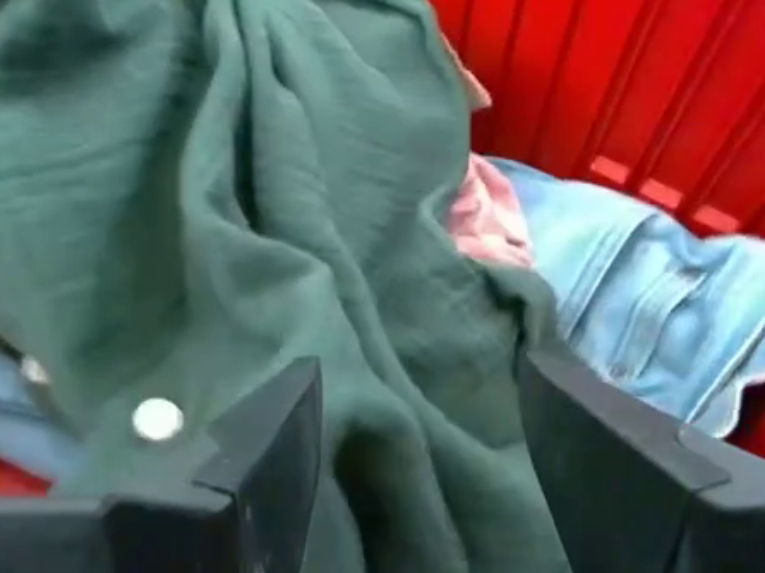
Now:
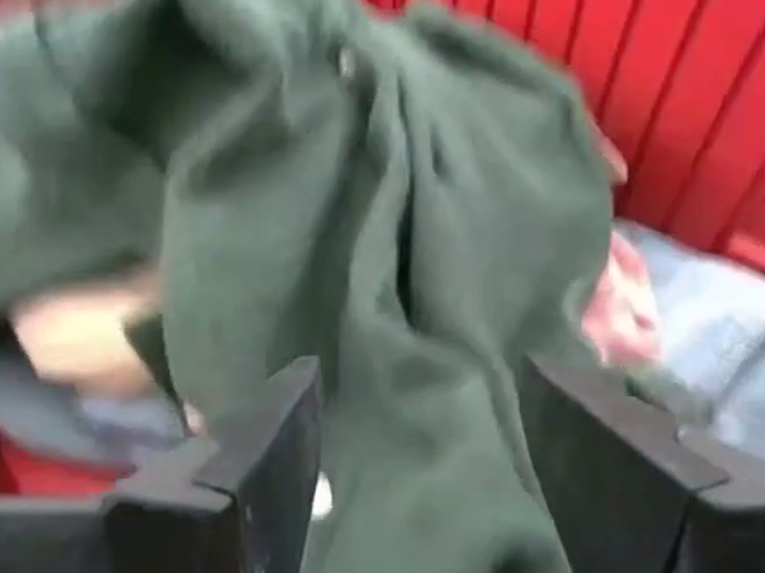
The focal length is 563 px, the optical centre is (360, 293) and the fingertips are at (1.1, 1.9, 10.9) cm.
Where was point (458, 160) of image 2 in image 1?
[302, 66]
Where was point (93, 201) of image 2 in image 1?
out of view
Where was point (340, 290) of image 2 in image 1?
[174, 196]
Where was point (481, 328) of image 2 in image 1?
[328, 226]
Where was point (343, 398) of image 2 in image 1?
[194, 322]
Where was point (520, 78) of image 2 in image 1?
out of view
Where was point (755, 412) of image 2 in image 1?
[620, 317]
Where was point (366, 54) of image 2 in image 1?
out of view
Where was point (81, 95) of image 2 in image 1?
out of view
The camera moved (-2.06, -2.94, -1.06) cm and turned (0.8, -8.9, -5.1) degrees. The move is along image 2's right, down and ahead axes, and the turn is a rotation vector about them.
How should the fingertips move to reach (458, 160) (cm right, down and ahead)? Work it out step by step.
In image 1: (302, 66)
Lens distortion: small
With the camera's turn undone = (302, 66) rotated by (-0.8, 8.9, 5.1) degrees = (410, 75)
Disparity in y = 75 − 160 = -85 px
Pixels from centre = 75 − 293 = -218 px
Depth = (focal length × move down − pixels from centre × move ahead) / disparity = (563 × (-2.94) − (-218) × (-1.06)) / (-85) = (-1655.22 − 231.08) / (-85) = -1886.3 / (-85) = 22.2 cm
Right of the camera = (x − centre x) × depth / focal length = (458 − 360) × 22.2 / 563 = 3.9 cm
Down from the camera = (y − centre y) × depth / focal length = (160 − 293) × 22.2 / 563 = -5.2 cm
From the fingertips = (right, down, depth) − fingertips = (3.9, -5.2, 22.2) − (1.1, 1.9, 10.9) = (2.8, -7.1, 11.3) cm
Between the fingers? no
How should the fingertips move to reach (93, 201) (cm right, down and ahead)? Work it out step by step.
In image 1: out of view, so can't triangulate
Depth by eye ≈ 22.4 cm
Right of the camera = (x − centre x) × depth / focal length = (93 − 360) × 22.4 / 563 = -10.6 cm
Down from the camera = (y − centre y) × depth / focal length = (201 − 293) × 22.4 / 563 = -3.7 cm
From the fingertips = (right, down, depth) − fingertips = (-10.6, -3.7, 22.4) − (1.1, 1.9, 10.9) = (-11.7, -5.6, 11.5) cm
Between the fingers? no
